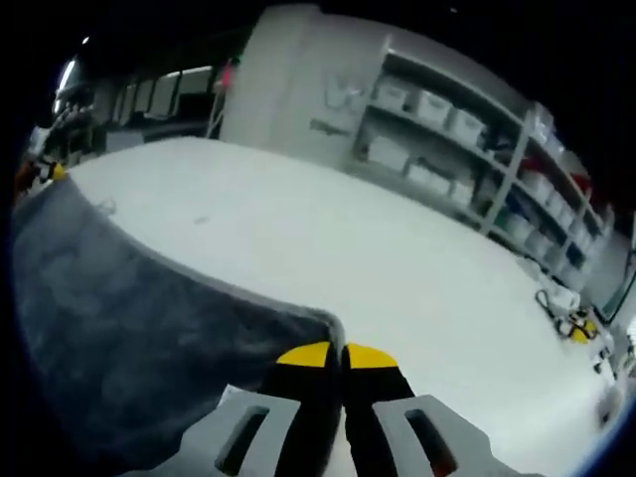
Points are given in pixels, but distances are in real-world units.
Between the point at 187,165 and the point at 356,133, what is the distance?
6.782 ft

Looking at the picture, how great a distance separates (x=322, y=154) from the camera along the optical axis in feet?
7.468

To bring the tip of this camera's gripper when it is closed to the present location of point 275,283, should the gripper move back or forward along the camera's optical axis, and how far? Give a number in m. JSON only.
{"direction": "forward", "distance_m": 0.054}

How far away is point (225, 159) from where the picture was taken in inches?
19.41

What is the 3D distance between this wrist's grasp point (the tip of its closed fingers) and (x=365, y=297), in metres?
0.078

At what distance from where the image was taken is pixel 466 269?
0.341m

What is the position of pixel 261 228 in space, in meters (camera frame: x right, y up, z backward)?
(-0.086, 0.025, -0.252)

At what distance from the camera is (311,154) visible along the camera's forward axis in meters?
2.293

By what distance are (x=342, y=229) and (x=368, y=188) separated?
354mm

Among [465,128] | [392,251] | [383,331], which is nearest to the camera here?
[383,331]

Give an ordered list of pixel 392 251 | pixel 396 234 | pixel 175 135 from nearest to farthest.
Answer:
pixel 392 251, pixel 396 234, pixel 175 135

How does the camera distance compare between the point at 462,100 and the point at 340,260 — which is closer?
the point at 340,260

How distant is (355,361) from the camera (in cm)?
8.8

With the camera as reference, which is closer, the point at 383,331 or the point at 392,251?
the point at 383,331

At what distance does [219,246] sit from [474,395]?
0.289 m

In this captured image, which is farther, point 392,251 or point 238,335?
point 392,251

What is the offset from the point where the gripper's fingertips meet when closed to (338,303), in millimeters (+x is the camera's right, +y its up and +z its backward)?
(-5, 5, -57)

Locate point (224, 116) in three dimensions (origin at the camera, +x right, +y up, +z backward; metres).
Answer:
(-1.313, 1.608, -1.975)

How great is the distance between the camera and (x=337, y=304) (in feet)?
0.602

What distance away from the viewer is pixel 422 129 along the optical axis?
6.227ft

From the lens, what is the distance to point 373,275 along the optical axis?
0.238 metres

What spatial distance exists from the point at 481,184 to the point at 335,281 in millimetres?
2667

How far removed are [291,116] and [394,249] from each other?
7.924 feet

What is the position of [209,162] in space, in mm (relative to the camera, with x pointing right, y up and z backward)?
(-307, 215, -435)

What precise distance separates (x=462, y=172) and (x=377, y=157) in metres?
1.098

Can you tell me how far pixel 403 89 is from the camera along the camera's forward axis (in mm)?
1704

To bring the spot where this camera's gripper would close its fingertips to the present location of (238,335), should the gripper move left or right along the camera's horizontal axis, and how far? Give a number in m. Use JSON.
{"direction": "left", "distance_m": 0.075}
